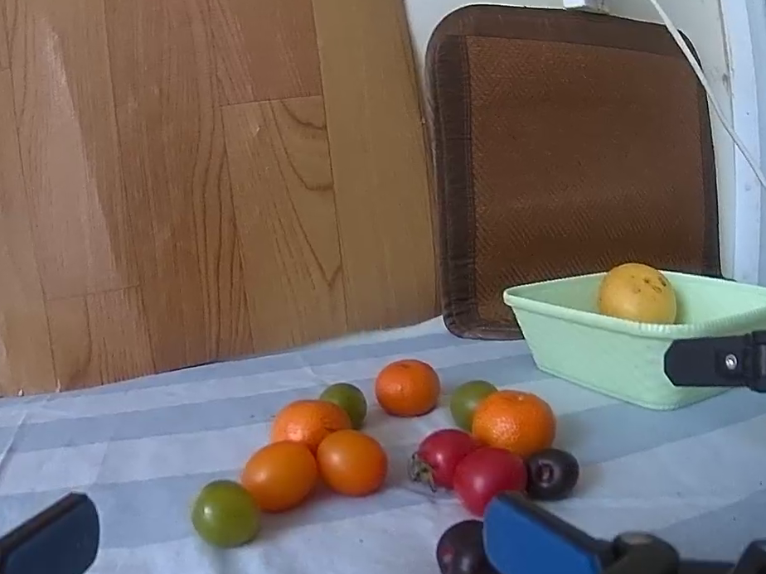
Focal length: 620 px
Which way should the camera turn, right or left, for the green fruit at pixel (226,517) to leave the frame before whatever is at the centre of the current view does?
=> right
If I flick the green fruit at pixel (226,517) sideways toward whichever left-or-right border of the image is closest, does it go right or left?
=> left
